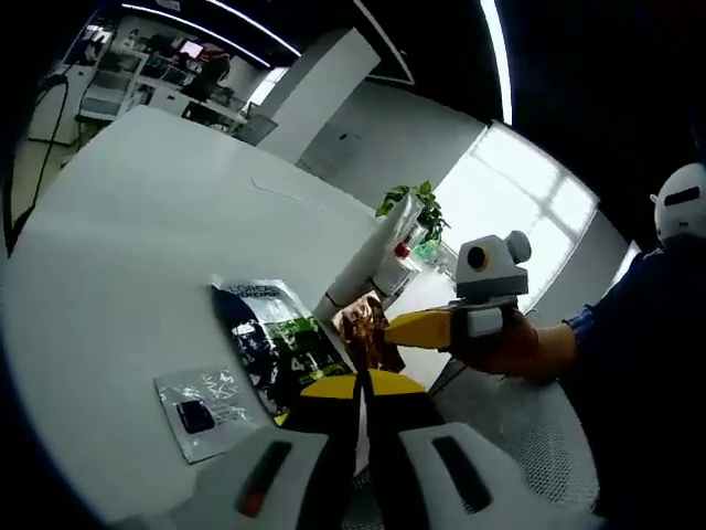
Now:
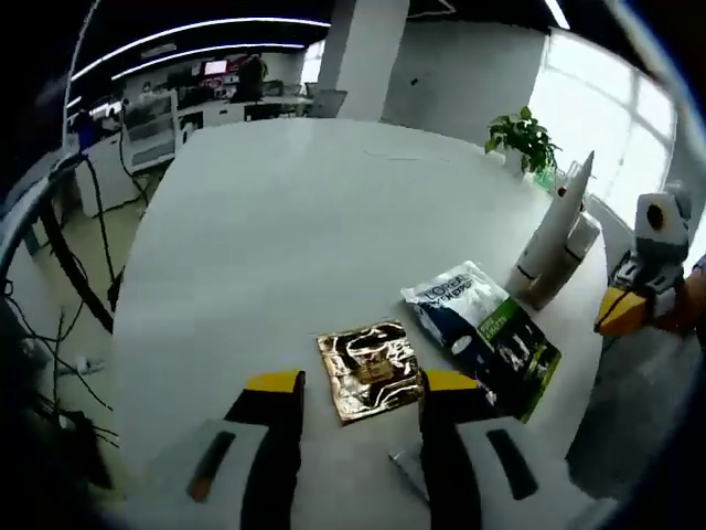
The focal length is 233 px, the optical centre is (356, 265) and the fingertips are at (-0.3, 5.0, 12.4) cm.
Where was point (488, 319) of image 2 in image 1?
[279, 323]
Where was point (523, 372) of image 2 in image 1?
[301, 375]
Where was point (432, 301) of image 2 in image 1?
[232, 293]
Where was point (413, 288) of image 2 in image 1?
[222, 279]
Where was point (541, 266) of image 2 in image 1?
[345, 294]
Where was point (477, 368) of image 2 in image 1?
[250, 351]
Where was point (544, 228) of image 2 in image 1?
[355, 259]
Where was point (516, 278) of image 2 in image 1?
[325, 304]
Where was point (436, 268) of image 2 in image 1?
[251, 275]
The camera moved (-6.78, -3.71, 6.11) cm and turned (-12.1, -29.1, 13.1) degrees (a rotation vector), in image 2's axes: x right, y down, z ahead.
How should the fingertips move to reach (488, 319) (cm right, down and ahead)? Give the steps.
Match in image 1: (279, 323)
Lens distortion: too large to triangulate
Depth by eye ≈ 18.3 cm
Right of the camera ≈ 11.9 cm
Down from the camera ≈ 4.9 cm
Offset = (right, down, depth) − fingertips = (11.9, 4.9, 18.3) − (-0.3, 5.0, 12.4) = (12.2, -0.1, 5.9) cm
If I closed now, would that point be between the fingertips? no
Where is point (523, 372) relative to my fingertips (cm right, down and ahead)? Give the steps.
Match in image 1: (301, 375)
Lens distortion: too large to triangulate
Depth by eye ≈ 14.5 cm
Right of the camera ≈ 14.2 cm
Down from the camera ≈ 9.1 cm
Offset = (right, down, depth) − fingertips = (14.2, 9.1, 14.5) − (-0.3, 5.0, 12.4) = (14.5, 4.1, 2.1) cm
If I closed now, would that point be between the fingertips? no
